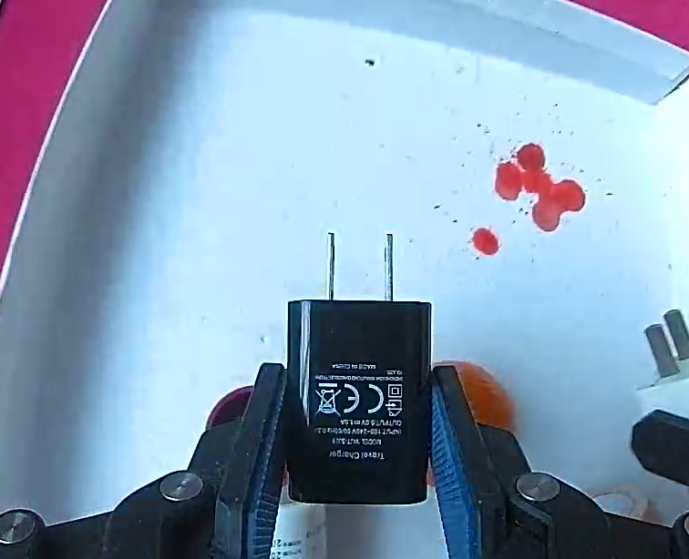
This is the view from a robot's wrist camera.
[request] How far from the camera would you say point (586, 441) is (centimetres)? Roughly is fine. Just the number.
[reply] 19
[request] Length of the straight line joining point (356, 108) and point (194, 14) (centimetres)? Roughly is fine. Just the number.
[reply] 8
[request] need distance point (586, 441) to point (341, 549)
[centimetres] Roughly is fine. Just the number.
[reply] 10
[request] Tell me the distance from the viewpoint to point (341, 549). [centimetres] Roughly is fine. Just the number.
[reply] 17
